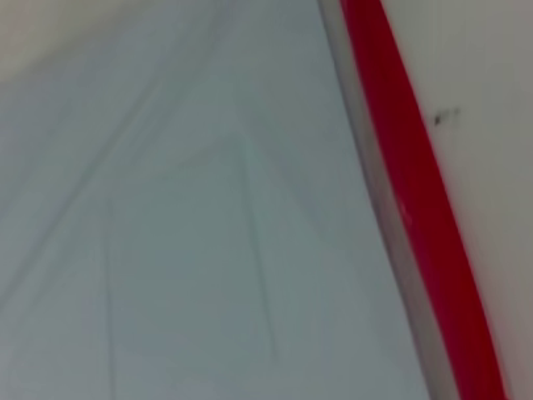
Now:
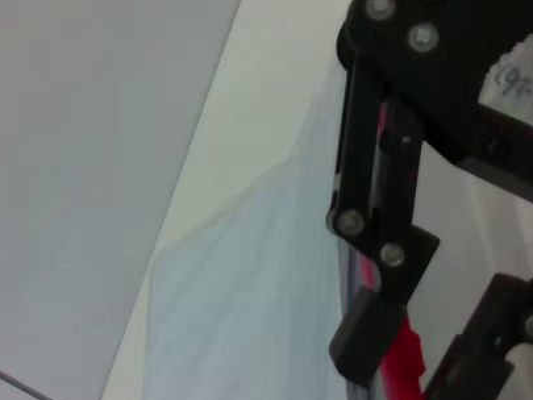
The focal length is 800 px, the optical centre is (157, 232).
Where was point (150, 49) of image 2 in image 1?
out of view
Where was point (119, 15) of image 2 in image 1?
out of view
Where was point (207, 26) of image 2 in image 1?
out of view
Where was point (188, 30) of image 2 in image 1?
out of view
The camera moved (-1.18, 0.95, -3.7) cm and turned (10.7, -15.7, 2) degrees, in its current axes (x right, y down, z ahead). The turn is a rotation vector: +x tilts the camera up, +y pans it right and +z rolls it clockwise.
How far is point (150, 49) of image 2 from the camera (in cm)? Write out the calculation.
In image 1: out of view, so can't triangulate
Depth by eye ≈ 49.5 cm
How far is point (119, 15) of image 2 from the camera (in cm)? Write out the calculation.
In image 1: out of view, so can't triangulate
Depth by eye ≈ 48.2 cm
